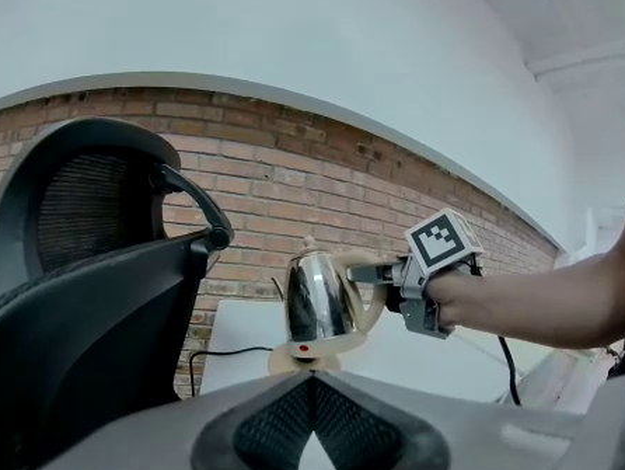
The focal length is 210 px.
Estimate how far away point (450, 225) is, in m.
0.233
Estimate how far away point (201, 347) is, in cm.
71.7
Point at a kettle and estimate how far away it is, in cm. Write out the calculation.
Pixel: (327, 317)
Edge pixels: (324, 357), (342, 252)
Size in the image = √((342 - 324)² + (357 - 252)²) = 107 px
True size ≈ 18.8 cm
Distance = focal length · true size / size in the image = 210 · 18.8 / 107 = 36.9 cm
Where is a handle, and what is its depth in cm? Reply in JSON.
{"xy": [367, 317], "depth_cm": 35.5}
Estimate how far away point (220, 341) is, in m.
0.462
